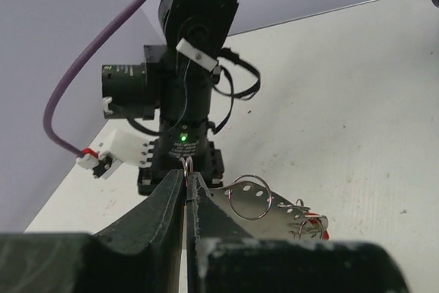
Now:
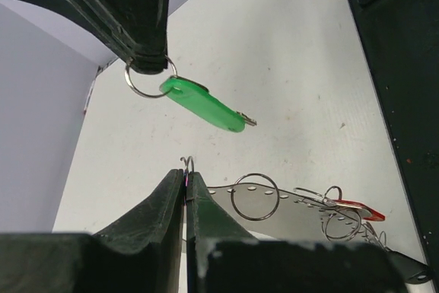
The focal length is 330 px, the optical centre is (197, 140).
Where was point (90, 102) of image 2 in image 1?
hidden
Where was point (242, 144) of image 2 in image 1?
[293, 183]
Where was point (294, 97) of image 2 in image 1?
[362, 163]
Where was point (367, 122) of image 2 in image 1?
[430, 219]
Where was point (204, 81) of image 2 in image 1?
[273, 108]
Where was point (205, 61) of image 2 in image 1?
[279, 89]
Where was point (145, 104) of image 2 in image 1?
hidden
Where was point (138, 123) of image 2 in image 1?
hidden
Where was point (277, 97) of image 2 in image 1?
[344, 156]
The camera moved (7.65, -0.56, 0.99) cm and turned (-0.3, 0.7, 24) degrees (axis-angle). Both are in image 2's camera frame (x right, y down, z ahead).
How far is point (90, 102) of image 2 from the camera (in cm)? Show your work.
Same point in image 1: hidden, so can't triangulate
Depth: about 92.6 cm
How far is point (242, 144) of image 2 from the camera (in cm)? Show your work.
Same point in image 1: (293, 183)
Lens distortion: small
With the camera's turn undone = (293, 183) rotated by (0.3, -0.7, -24) degrees = (298, 139)
Shift in x = 298 - 242 = 56 px
Pixels from centre = 298 - 197 = 101 px
Depth = (focal length * move right - pixels from centre * move ahead) / shift = (330 * 7.65 - 101 * 0.99) / 56 = (2524.5 - 99.99) / 56 = 2424.51 / 56 = 43.3 cm
